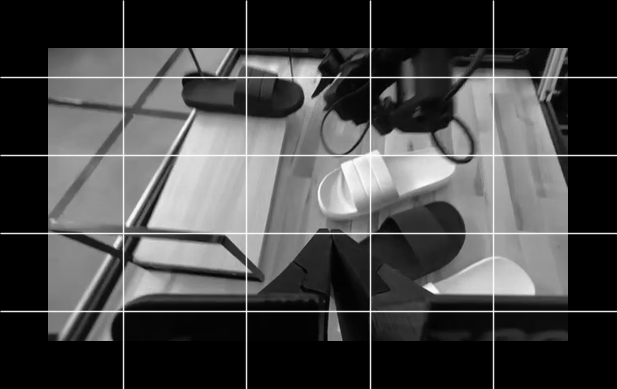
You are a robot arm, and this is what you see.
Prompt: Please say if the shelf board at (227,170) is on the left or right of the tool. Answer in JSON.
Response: {"answer": "left"}

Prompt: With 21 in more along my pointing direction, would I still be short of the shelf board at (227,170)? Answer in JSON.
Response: {"answer": false}

